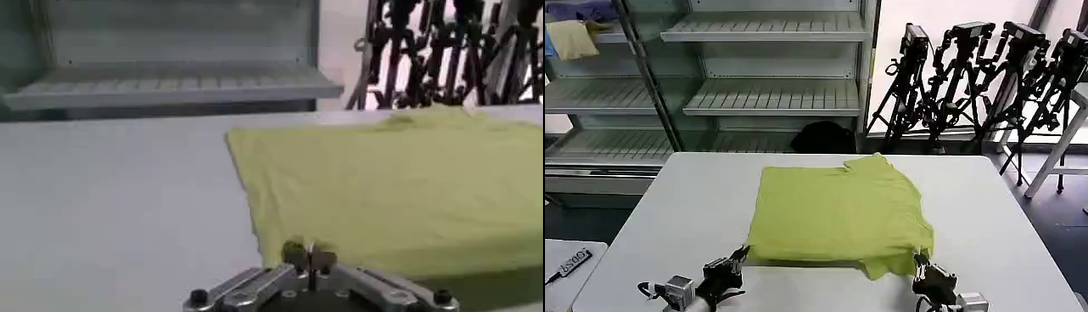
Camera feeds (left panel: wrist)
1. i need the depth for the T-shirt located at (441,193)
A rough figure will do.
Measured from the camera, the T-shirt located at (441,193) is 381 millimeters away.
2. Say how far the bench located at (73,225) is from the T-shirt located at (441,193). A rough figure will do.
The distance from the bench located at (73,225) to the T-shirt located at (441,193) is 357 millimeters.
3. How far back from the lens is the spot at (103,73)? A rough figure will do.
Along the camera's viewing axis, the spot at (103,73) is 1167 millimeters out.
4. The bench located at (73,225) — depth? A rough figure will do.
The range from the camera to the bench located at (73,225) is 324 millimeters.
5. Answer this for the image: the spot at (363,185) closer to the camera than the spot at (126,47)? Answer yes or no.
Yes.
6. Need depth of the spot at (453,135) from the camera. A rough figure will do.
From the lens, the spot at (453,135) is about 545 millimeters away.
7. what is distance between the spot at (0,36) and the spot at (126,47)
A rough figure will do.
The distance separating the spot at (0,36) and the spot at (126,47) is roughly 367 millimeters.
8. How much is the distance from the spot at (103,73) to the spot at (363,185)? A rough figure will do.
In the real scene, the spot at (103,73) and the spot at (363,185) are separated by 1031 millimeters, point to point.
